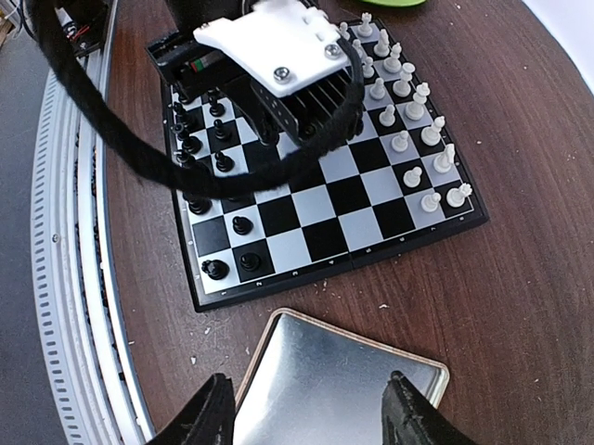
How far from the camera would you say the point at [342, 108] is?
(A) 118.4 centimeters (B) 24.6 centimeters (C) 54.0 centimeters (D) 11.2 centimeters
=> D
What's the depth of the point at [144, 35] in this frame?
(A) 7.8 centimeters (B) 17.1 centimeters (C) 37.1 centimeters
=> C
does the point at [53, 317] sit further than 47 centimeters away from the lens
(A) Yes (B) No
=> B
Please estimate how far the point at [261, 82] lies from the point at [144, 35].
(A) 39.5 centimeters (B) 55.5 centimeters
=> A
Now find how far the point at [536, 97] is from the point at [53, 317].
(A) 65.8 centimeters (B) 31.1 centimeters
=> A
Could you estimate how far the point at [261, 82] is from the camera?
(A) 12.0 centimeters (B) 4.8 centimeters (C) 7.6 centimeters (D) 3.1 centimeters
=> A
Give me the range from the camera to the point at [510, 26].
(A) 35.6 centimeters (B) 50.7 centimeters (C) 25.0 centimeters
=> A
